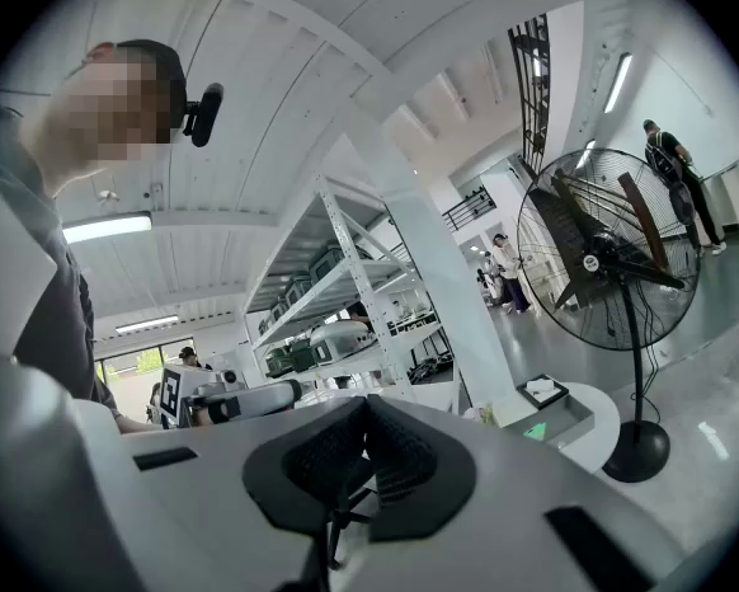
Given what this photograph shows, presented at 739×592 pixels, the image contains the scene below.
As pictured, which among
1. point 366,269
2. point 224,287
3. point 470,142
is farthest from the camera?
point 470,142

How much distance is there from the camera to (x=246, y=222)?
1.84m

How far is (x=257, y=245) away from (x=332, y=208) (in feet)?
7.79

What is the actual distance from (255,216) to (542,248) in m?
3.69

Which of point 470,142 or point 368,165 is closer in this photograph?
point 368,165

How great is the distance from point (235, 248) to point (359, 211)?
7.247 feet

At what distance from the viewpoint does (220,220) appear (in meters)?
1.65

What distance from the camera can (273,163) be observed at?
1.49 metres

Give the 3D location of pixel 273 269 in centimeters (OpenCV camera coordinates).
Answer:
(-74.3, -20.5, 139.3)

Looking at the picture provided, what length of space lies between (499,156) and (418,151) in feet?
7.91

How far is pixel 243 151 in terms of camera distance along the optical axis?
48.55 inches

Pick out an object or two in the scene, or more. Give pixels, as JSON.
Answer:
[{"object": "container", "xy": [556, 418]}, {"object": "table", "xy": [599, 426]}]

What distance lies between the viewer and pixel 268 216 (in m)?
2.06

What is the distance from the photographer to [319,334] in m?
1.23

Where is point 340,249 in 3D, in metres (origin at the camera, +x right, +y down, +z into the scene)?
(-0.157, -0.256, 1.033)

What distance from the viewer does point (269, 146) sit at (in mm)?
1313

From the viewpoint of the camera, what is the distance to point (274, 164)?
4.957ft

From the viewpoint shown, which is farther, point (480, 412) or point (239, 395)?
point (480, 412)
